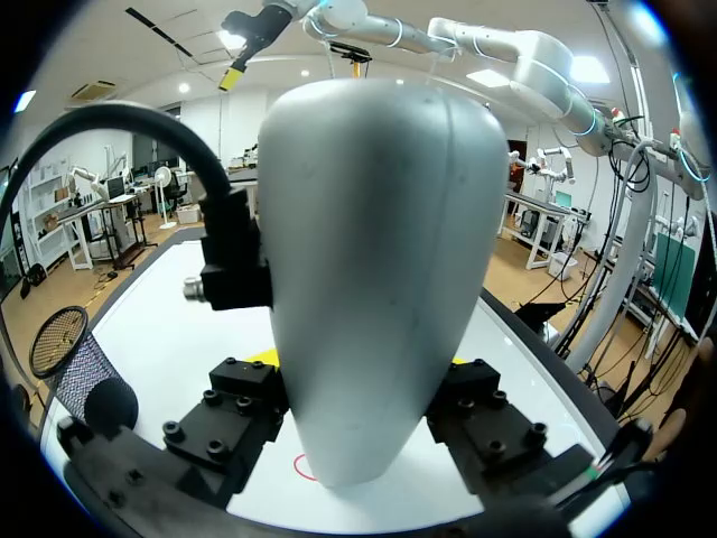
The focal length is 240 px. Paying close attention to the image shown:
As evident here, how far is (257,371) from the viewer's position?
7.6 cm

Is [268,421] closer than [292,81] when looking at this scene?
Yes

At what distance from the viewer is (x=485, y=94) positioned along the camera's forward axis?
10.678 feet

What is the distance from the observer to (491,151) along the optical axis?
0.041 m

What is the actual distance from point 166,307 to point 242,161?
3940 mm

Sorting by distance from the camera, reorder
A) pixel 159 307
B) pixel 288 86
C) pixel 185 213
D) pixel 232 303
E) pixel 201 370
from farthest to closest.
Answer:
pixel 288 86, pixel 185 213, pixel 159 307, pixel 201 370, pixel 232 303

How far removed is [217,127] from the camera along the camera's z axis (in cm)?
378.6

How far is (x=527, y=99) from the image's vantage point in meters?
2.779

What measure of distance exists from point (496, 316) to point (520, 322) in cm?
4.5

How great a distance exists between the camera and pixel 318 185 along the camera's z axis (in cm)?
4.1

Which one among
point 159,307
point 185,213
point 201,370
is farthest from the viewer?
point 185,213

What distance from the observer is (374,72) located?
10.273 feet

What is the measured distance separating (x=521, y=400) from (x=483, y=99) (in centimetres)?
529.5

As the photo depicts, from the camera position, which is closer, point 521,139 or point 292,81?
point 292,81

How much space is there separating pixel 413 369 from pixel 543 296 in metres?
2.441

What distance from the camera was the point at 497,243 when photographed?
2.991 m

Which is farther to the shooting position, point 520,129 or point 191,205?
point 520,129

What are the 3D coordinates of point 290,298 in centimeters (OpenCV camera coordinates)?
(-1.6, 0.9, 5.4)

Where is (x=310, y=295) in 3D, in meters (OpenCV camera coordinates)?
(-0.010, 0.007, 0.050)

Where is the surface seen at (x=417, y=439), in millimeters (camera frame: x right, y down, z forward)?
(46, 138, 140)

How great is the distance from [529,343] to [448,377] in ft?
0.837

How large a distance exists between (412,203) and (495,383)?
0.077m

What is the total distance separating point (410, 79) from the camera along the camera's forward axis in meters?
3.149
